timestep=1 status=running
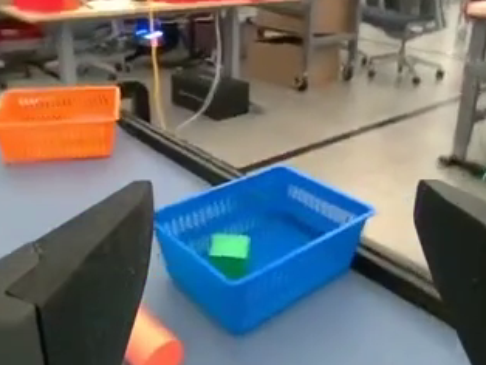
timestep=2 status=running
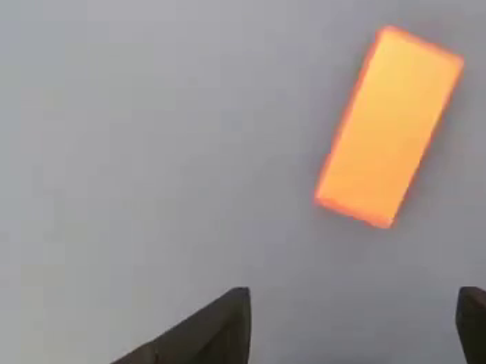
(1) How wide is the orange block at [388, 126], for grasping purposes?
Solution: 3.1 centimetres
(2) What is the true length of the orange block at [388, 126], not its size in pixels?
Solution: 6.2 centimetres
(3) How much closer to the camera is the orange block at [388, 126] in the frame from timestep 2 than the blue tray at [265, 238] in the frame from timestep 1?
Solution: 29.6 centimetres
